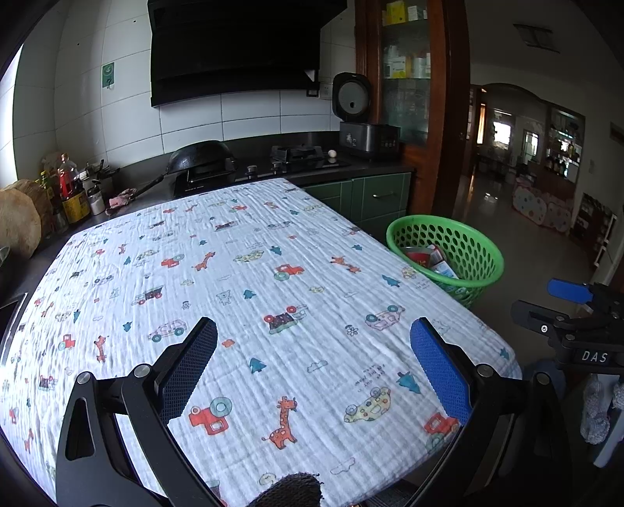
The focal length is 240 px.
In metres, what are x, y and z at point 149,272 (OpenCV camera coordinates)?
(-0.280, 0.035, 0.340)

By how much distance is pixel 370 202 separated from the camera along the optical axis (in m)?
1.089

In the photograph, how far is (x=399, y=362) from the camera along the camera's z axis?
8.44 inches

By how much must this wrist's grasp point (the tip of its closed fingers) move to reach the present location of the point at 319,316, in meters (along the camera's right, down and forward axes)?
(0.006, 0.040, 0.145)

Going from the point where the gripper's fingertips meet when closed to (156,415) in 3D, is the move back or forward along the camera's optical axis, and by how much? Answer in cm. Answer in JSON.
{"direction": "back", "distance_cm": 8.7}

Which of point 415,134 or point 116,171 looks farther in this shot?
point 415,134

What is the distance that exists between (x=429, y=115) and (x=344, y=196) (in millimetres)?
632

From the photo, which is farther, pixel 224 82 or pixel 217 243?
pixel 224 82

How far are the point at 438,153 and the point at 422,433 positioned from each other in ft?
3.889

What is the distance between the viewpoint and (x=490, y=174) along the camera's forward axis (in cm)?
442.1

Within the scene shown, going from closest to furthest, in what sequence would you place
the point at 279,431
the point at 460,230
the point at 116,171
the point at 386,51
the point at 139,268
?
1. the point at 279,431
2. the point at 139,268
3. the point at 460,230
4. the point at 116,171
5. the point at 386,51

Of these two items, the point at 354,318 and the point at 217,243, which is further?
the point at 217,243

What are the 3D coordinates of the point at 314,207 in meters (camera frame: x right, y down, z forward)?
(0.000, -0.105, 0.555)

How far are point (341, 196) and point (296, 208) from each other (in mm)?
484

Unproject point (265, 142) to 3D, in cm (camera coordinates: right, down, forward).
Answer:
(-26.8, -60.3, 121.5)

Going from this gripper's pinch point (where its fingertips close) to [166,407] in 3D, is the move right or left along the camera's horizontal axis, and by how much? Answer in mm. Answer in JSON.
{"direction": "left", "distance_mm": 48}

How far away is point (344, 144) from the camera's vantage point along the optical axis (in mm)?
1174

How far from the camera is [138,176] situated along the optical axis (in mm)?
940

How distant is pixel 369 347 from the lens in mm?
234

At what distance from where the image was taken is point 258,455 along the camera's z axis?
0.138m

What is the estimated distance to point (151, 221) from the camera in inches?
20.56

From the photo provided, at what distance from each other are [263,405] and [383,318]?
166mm

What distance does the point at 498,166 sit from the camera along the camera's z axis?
4.198m

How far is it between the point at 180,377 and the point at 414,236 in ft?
1.933

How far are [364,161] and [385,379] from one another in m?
1.101

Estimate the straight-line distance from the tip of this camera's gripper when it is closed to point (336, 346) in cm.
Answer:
12.7

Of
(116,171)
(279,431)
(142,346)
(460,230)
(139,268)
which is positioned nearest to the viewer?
(279,431)
